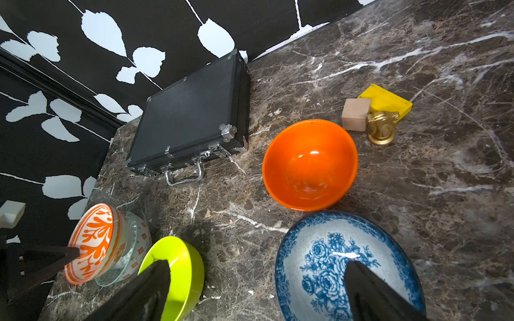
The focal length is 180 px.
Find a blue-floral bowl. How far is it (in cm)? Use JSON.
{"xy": [332, 237], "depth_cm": 20.6}
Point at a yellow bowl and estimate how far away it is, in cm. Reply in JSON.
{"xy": [170, 249], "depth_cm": 29.5}
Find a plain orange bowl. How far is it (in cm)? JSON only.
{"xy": [311, 158], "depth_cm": 25.1}
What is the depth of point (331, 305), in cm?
18.8
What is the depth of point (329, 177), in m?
0.231
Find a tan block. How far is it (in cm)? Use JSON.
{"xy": [356, 110], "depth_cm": 24.1}
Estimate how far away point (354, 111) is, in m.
0.242
